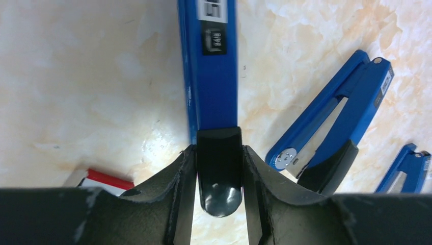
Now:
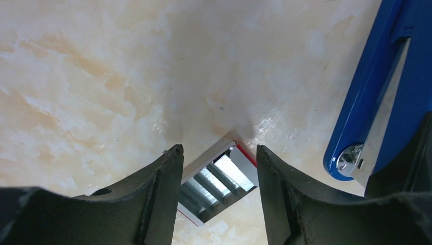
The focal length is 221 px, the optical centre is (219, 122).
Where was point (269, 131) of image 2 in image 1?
[121, 151]
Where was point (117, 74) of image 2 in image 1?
out of view
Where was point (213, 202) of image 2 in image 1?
hidden
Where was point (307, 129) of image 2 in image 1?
[158, 138]
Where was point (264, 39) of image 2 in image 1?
[70, 73]
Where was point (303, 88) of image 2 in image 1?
[137, 106]
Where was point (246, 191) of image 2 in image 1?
hidden
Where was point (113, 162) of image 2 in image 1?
out of view
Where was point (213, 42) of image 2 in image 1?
[7, 89]
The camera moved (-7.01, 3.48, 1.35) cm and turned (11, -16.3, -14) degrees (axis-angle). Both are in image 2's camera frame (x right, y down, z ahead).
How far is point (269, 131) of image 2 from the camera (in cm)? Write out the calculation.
Same point in image 1: (121, 151)
Lens distortion: small
With the camera's turn undone = (121, 151) rotated by (-11, 16.3, 14) degrees = (178, 175)
Disparity in x = 178 - 269 = -91 px
Pixels from centre = 178 - 219 = -41 px
Depth = (focal length * move right - pixels from centre * move ahead) / disparity = (221 * (-7.01) - (-41) * 1.35) / (-91) = (-1549.21 - (-55.35)) / (-91) = -1493.86 / (-91) = 16.4 cm
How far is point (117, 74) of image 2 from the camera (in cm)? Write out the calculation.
Same point in image 1: out of view, so can't triangulate
Depth by eye: about 14.1 cm
